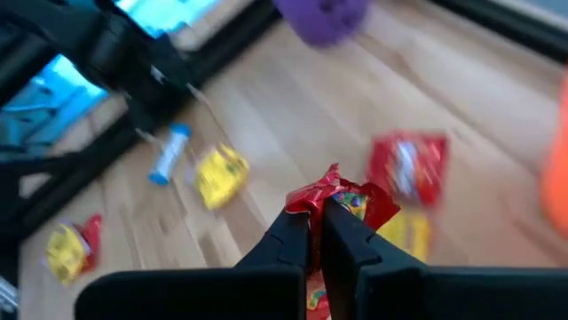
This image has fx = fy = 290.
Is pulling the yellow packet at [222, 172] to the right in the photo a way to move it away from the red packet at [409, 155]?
No
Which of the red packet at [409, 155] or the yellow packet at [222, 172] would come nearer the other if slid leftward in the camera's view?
The red packet
